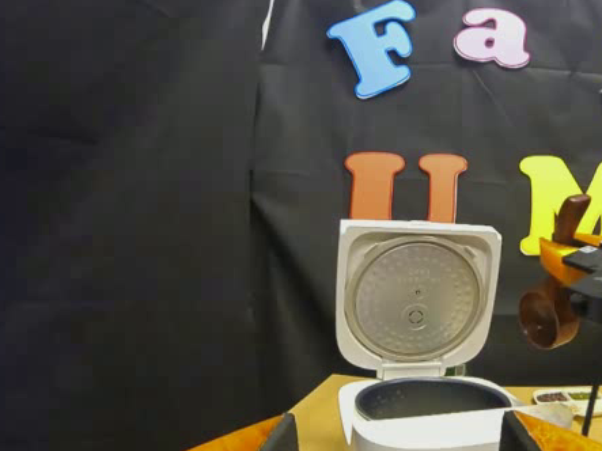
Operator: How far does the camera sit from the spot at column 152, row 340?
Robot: About 84.0 cm.
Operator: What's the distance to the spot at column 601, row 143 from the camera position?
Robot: About 89.4 cm.
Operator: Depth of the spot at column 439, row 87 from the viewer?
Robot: About 105.2 cm.
